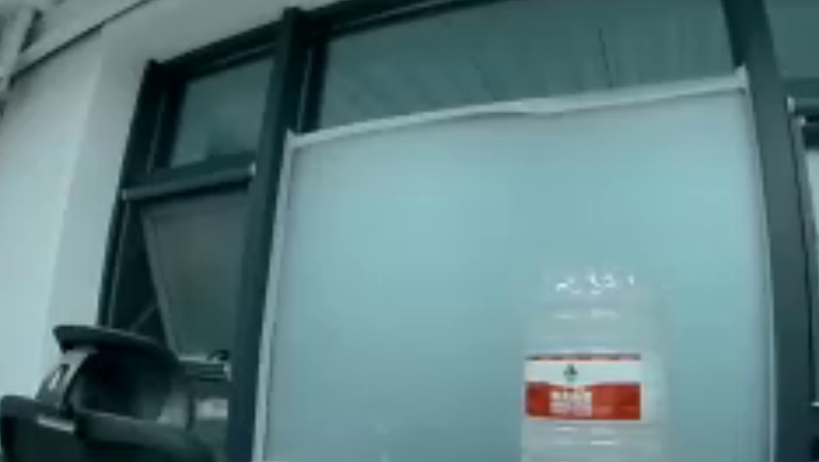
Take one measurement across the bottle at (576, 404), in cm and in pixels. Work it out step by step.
Actual size ≈ 20.9 cm
Edges: (526, 404), (663, 404)
Size in the image = 663 - 526 = 137 px
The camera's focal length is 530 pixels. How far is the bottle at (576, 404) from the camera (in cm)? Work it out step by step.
Depth = focal length · actual size / size in the image = 530 · 20.9 / 137 = 80.9 cm
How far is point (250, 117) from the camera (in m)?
2.073
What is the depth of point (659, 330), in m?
0.799
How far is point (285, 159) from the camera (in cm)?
186.2
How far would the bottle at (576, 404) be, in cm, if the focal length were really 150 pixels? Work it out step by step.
Depth = focal length · actual size / size in the image = 150 · 20.9 / 137 = 22.9 cm
